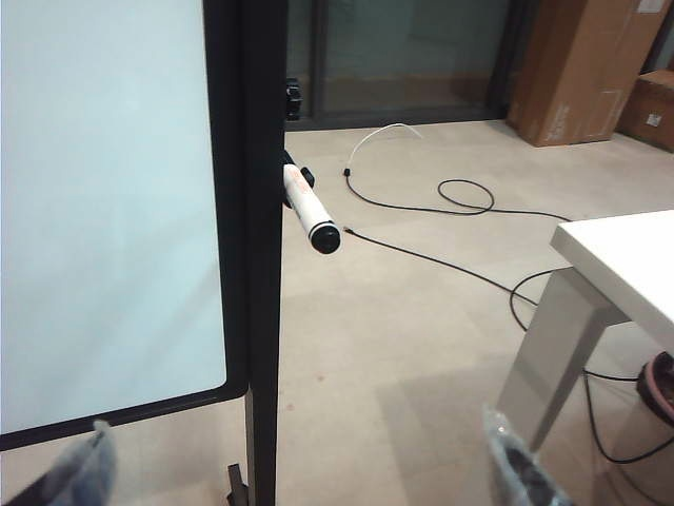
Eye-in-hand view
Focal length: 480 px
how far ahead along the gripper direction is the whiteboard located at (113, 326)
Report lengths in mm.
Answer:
163 mm.
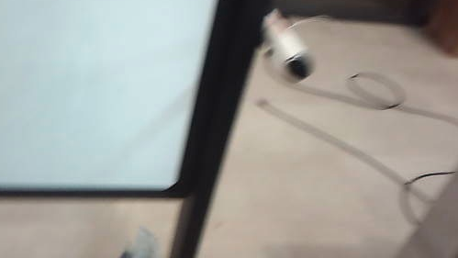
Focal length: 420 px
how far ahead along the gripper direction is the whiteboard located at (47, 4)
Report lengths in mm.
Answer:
207 mm.
